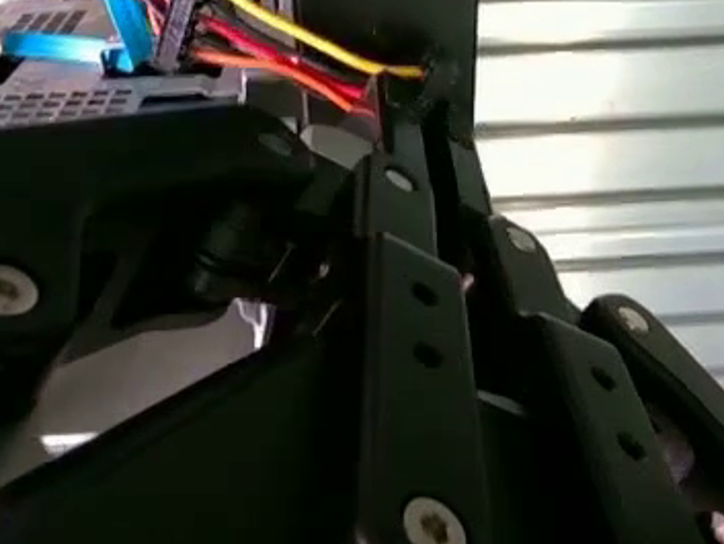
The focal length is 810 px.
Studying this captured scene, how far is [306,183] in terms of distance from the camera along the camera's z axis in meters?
0.119

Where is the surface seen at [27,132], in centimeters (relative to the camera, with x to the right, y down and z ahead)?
(-3.8, -1.6, 9.1)

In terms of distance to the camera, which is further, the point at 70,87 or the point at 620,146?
the point at 620,146

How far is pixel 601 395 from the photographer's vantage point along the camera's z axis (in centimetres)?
9.3

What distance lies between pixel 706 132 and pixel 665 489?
1.078 ft

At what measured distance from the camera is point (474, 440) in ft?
0.258

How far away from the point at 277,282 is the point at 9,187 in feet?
0.143

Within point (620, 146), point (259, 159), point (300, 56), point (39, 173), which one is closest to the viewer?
point (39, 173)

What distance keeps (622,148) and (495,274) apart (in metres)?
0.279

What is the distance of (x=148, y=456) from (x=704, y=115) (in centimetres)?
35.6

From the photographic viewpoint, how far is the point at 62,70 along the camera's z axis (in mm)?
246

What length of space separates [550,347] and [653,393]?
22 mm

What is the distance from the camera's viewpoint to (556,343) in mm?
100

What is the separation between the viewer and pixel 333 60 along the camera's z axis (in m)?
0.159

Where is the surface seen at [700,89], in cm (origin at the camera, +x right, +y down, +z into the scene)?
(15.3, -8.2, 36.0)

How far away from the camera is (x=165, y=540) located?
6.5 cm

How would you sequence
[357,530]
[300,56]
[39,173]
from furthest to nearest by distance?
[300,56], [39,173], [357,530]

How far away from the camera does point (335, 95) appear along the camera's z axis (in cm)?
15.9

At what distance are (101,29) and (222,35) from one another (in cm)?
11.7

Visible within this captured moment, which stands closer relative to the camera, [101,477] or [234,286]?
[101,477]

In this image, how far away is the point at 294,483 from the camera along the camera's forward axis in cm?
7.5

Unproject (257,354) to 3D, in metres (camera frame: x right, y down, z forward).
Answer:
(-0.011, 0.009, 0.089)

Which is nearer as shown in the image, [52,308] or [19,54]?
[52,308]
